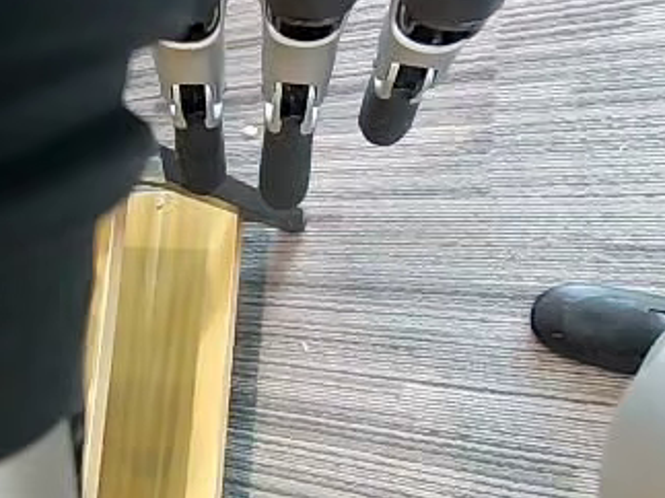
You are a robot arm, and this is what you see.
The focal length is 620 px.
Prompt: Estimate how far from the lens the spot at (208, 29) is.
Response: 4.5 inches.

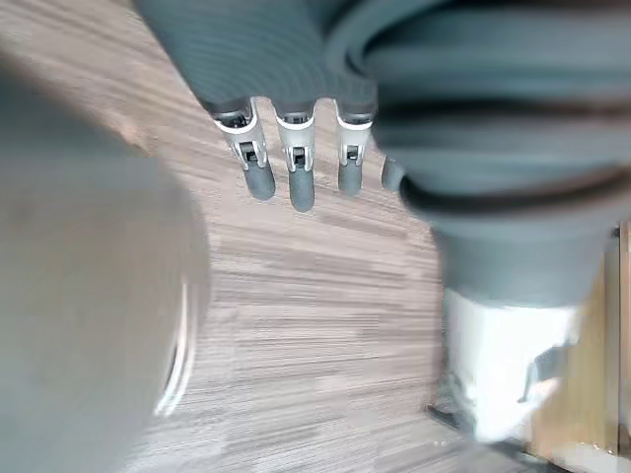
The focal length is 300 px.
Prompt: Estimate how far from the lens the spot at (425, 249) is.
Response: 34.4 inches.

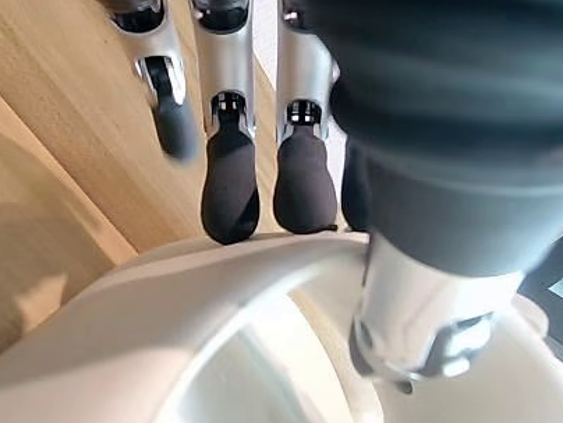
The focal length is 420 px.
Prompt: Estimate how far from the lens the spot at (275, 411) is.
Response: 5.6 inches.

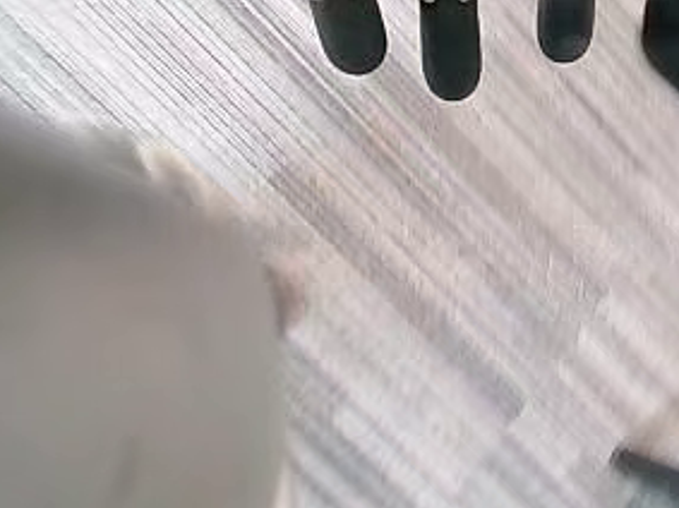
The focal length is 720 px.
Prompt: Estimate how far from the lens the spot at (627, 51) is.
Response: 26.5 inches.

